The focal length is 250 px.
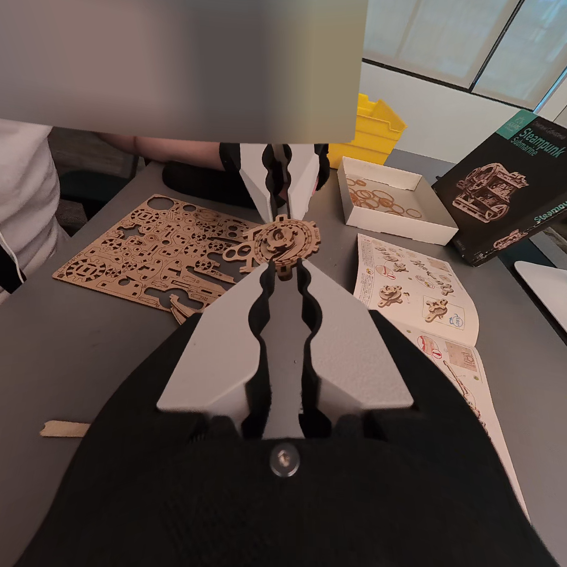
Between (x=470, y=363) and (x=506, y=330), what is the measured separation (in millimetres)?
92

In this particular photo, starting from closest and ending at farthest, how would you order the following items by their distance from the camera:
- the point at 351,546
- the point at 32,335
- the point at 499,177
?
the point at 351,546, the point at 32,335, the point at 499,177

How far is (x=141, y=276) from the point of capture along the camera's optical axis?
0.248 meters

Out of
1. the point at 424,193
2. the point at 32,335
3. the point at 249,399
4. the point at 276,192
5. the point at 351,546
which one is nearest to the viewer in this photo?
the point at 351,546

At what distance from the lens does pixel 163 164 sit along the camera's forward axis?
1.291ft

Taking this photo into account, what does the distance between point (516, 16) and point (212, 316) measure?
350.9 centimetres

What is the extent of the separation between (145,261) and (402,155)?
0.691 meters

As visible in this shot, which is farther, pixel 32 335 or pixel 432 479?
pixel 32 335

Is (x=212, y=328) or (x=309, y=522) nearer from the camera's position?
(x=309, y=522)

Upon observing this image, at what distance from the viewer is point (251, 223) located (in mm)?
338

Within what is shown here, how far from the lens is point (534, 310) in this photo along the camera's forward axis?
1.093ft

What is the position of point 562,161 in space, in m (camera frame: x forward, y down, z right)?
(0.300, -0.150, 0.340)

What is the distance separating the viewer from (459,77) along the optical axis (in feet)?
7.582

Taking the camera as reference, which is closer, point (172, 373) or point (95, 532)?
point (95, 532)

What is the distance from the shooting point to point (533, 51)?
7.084 ft

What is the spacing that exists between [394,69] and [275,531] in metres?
3.170

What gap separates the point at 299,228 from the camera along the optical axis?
160mm

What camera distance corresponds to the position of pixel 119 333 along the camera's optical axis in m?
0.208

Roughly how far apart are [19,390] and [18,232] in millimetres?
168

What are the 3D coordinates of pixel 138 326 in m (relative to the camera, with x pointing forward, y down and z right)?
(0.216, 0.035, -0.122)

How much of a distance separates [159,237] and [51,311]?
0.391 ft

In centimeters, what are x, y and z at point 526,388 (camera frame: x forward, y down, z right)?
(24.6, 10.4, 24.2)

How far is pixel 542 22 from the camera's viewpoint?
80.16 inches
